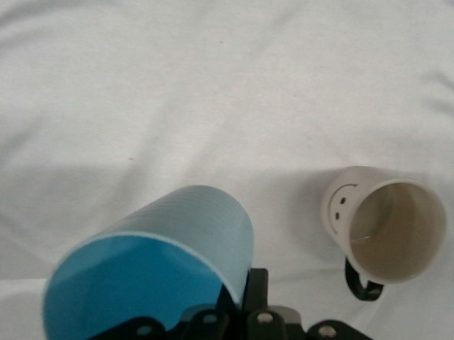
distance camera the mug at column 389, row 227 -> 15.5 inches
open gripper how much for the mug at column 389, row 227? -> 3.5 inches
Determine the distance from the blue cup at column 151, row 271 to the mug at column 389, row 227. -> 10.6 inches
